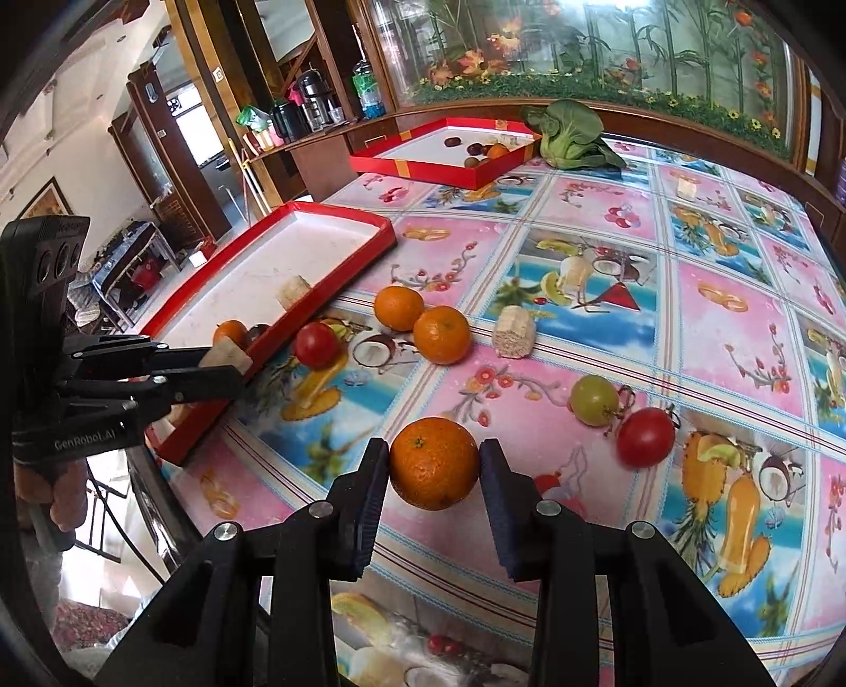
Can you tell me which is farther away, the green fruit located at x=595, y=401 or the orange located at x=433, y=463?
The farther one is the green fruit.

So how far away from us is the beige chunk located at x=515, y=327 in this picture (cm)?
About 18.3 centimeters from the camera.

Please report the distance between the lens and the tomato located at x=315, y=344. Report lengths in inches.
I'd say 8.4 inches.

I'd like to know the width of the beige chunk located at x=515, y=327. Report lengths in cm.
Best guess: 2.5 centimeters.

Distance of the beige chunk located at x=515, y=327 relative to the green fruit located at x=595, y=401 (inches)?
Roughly 2.5 inches in a straight line.

